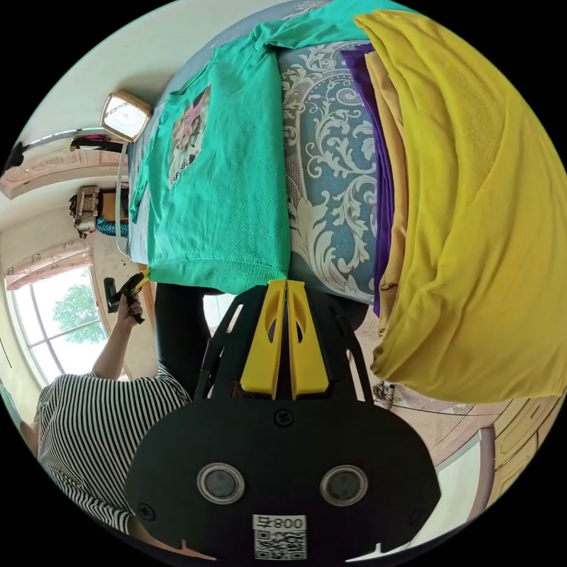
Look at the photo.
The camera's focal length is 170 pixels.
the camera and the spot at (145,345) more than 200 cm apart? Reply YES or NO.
YES
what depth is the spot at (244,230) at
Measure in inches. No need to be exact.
8 in
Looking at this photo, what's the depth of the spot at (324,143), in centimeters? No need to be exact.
15 cm
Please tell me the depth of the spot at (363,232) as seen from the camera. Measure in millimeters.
154 mm
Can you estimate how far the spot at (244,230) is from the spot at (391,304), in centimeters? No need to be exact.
19 cm
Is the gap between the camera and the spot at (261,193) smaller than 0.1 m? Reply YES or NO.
NO
